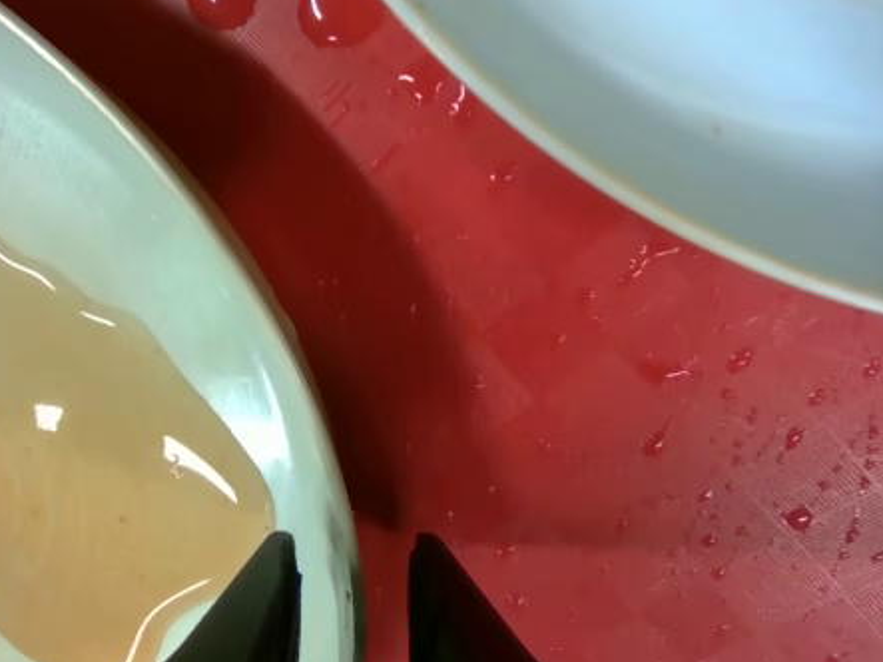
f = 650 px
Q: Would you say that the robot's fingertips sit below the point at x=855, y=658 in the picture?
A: No
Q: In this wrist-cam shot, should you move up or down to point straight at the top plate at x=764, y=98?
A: Up
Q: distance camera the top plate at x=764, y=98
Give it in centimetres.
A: 7.1 cm
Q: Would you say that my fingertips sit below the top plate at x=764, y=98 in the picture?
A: Yes
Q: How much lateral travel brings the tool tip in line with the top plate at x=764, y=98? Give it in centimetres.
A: 4.6 cm to the right
